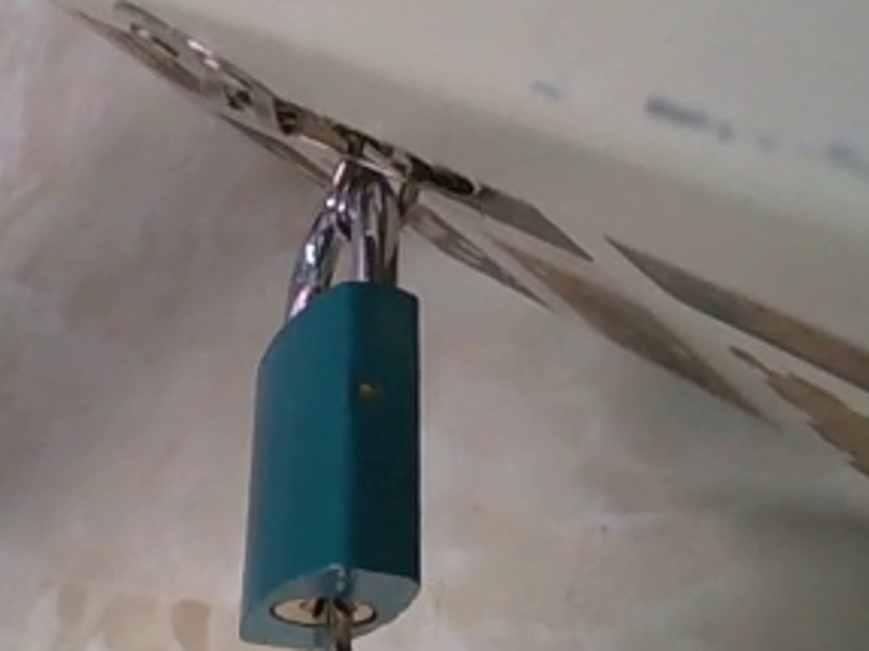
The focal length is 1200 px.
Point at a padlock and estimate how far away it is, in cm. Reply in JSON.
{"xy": [334, 440], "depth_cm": 9.0}
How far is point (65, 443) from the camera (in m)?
0.240
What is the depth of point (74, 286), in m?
0.274
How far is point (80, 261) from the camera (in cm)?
27.8
